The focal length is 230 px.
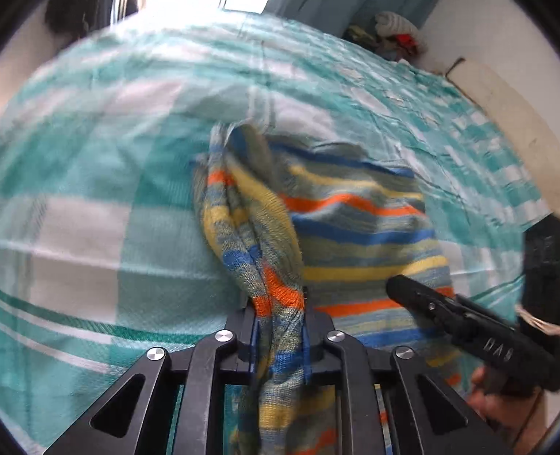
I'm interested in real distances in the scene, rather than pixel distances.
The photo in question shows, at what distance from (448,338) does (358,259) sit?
0.379 feet

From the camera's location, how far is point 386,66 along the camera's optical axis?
2.978 ft

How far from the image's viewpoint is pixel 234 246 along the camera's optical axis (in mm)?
111

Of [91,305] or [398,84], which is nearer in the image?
[91,305]

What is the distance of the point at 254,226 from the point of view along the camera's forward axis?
0.12 m

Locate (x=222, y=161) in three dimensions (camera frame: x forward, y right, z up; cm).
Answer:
(13.5, -3.6, 4.2)

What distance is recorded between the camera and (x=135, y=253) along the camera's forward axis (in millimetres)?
103

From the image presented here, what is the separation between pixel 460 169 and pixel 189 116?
0.60 metres

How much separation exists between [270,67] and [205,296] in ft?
1.11

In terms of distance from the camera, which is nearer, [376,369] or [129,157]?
[376,369]

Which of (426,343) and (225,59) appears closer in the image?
(426,343)

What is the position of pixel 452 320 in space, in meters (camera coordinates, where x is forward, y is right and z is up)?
(0.095, 0.102, -0.053)

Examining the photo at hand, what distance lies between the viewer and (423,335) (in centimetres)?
13.1

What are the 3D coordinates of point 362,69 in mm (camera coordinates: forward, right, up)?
(571, 270, 522)

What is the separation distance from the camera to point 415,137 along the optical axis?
36.0 centimetres

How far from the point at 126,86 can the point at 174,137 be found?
0.407 ft

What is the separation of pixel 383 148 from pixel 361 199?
5.63 inches

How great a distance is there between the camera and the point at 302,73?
1.031 feet

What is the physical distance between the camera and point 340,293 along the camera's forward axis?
0.439 feet

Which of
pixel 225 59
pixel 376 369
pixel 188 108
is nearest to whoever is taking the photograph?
pixel 376 369

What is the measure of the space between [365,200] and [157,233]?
145mm

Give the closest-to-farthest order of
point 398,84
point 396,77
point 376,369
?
point 376,369 → point 398,84 → point 396,77

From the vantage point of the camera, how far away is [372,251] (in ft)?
0.50
